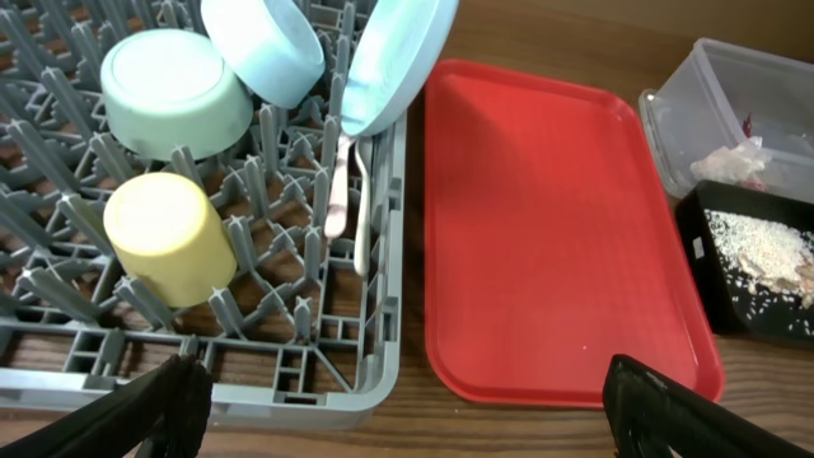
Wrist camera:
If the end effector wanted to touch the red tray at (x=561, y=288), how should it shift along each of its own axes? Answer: 15.6 cm right, 16.4 cm down, 27.9 cm forward
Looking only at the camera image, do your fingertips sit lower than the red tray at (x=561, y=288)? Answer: yes
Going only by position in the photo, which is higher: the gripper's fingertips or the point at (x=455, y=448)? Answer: the gripper's fingertips
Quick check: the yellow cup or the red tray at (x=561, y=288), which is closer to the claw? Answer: the yellow cup
